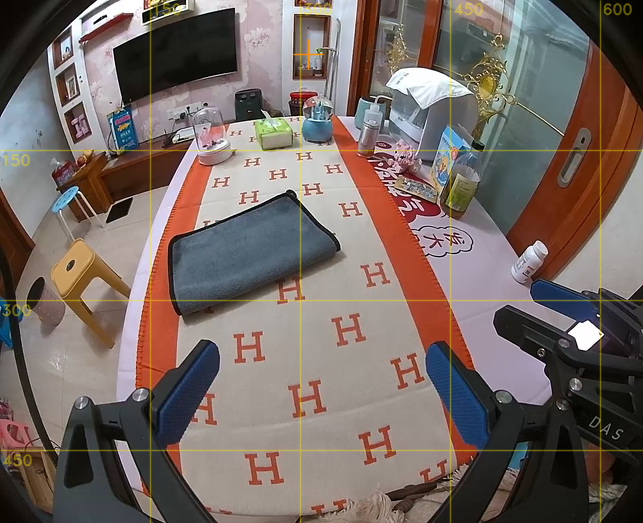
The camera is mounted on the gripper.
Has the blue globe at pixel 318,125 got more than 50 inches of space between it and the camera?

No

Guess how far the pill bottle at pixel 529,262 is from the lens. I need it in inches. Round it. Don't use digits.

Fifteen inches

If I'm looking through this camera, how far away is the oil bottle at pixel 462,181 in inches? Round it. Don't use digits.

Eighteen inches

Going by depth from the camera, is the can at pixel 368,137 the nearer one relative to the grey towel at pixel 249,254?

No

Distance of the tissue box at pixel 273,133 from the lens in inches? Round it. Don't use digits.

Twenty-five inches

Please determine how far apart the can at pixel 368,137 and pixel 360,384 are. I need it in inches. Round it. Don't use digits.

Twenty-five inches

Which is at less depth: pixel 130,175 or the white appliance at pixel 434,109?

The white appliance at pixel 434,109

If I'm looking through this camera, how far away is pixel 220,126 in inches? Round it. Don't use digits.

Twenty-three inches

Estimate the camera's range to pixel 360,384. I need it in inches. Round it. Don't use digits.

Twelve inches

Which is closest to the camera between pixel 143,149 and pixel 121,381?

Pixel 121,381

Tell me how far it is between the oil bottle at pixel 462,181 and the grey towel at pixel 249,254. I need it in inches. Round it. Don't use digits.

Nineteen inches

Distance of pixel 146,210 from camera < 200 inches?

Yes

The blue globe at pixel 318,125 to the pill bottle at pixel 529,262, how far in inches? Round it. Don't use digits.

Twenty-seven inches

